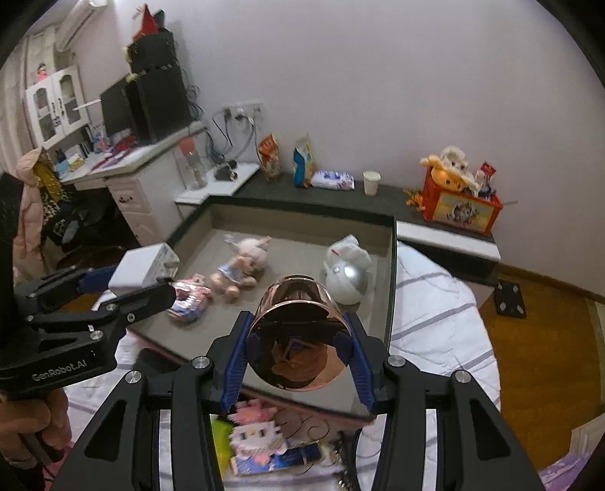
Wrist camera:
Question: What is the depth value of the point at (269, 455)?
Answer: Around 5.1 in.

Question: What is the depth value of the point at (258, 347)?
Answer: Around 3.5 in.

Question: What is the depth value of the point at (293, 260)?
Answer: Around 12.2 in.

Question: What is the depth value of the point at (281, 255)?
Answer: Around 12.5 in.

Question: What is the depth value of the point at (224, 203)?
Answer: Around 13.7 in.

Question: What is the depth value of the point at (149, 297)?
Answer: Around 4.6 in.

